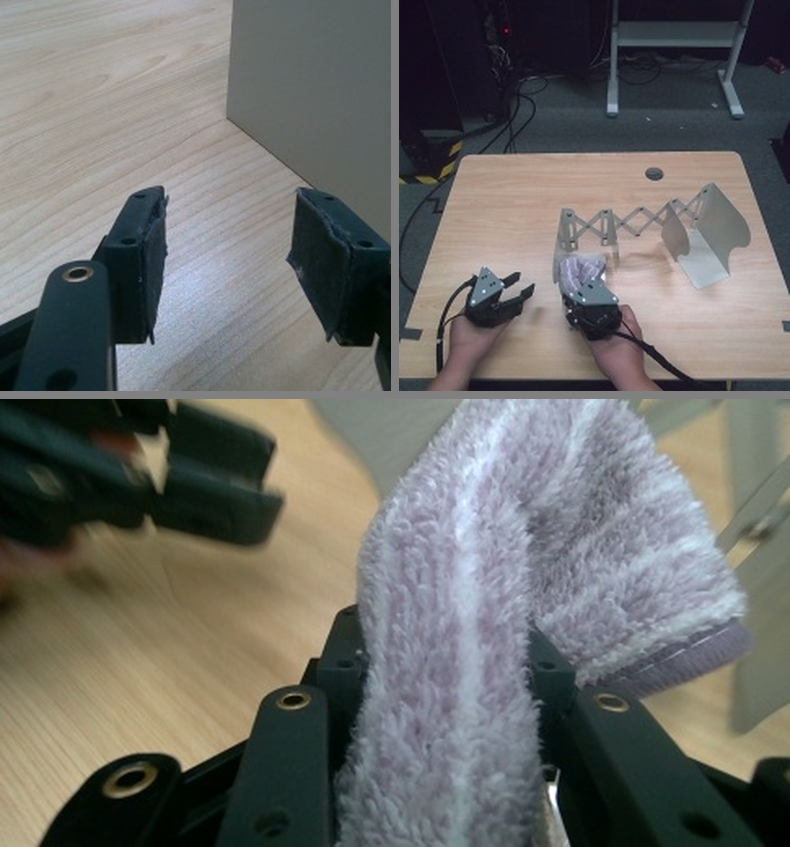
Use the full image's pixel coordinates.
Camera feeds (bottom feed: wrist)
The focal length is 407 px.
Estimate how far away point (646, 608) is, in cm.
9.6
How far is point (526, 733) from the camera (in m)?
0.071
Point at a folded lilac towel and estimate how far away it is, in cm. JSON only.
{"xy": [521, 586], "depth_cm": 8.4}
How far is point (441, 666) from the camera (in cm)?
7.2
